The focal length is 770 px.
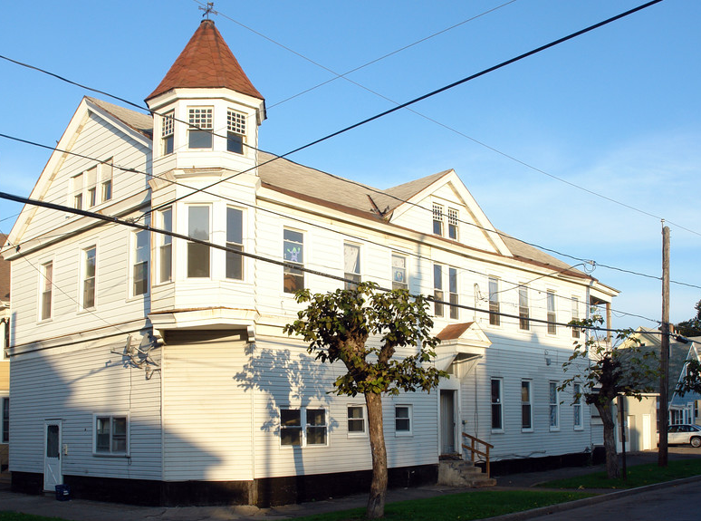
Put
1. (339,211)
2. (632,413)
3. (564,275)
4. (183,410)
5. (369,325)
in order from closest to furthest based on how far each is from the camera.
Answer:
(369,325)
(183,410)
(339,211)
(564,275)
(632,413)

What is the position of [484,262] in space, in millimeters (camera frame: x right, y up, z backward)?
(4844, -71, -27971)

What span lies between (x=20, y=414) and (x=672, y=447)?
3886 cm

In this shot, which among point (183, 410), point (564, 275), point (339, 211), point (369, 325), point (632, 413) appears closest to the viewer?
point (369, 325)

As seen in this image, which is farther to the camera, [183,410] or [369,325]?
[183,410]

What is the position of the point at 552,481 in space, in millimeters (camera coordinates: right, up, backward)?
(6288, -6903, -23927)

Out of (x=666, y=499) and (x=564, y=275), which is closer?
(x=666, y=499)

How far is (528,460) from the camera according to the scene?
1126 inches

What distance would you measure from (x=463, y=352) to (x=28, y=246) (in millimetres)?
14568

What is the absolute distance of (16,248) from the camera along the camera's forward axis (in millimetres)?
25330

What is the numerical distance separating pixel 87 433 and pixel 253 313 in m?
6.78

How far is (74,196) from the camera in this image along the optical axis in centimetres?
2357

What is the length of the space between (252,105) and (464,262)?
10637mm

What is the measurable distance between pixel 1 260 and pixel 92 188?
13591 millimetres

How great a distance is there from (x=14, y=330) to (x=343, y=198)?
1206 centimetres

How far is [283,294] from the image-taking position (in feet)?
66.4

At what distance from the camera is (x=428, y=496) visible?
20750 millimetres

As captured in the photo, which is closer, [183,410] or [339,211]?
[183,410]

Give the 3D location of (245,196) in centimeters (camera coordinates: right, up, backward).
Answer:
(-263, 162, -1923)

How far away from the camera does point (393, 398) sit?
22.9 meters

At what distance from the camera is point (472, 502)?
17.8 metres

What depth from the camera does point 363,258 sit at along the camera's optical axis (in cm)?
2271

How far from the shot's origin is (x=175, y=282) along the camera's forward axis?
18313mm
